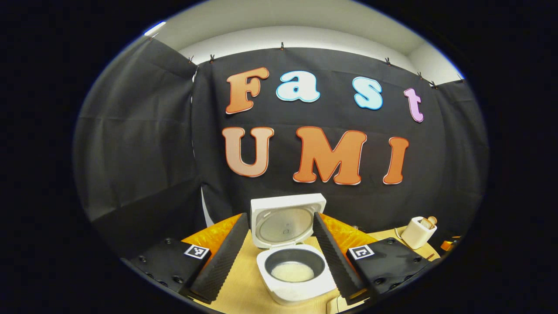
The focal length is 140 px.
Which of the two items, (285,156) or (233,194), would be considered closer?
(285,156)

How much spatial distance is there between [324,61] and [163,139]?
3.378 ft

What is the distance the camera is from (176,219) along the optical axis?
0.546 m

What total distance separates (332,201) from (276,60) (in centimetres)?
98.8

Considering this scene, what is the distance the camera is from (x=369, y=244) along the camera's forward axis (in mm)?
64

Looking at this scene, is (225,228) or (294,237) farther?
(294,237)

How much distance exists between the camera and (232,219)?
0.127 m

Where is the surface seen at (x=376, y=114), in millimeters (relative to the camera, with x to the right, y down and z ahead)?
(527, -267, 578)

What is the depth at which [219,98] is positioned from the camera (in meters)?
0.742

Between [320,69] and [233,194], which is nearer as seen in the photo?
[320,69]

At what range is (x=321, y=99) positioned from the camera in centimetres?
63.0

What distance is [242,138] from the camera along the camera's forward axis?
73.0 centimetres

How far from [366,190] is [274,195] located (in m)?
0.512

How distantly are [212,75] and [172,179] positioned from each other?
0.825 metres

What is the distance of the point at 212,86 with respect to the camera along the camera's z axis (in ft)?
2.500

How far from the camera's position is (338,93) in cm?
60.8

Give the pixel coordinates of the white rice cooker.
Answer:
(296,288)

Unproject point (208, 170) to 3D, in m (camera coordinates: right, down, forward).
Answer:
(-0.458, 0.093, 0.822)
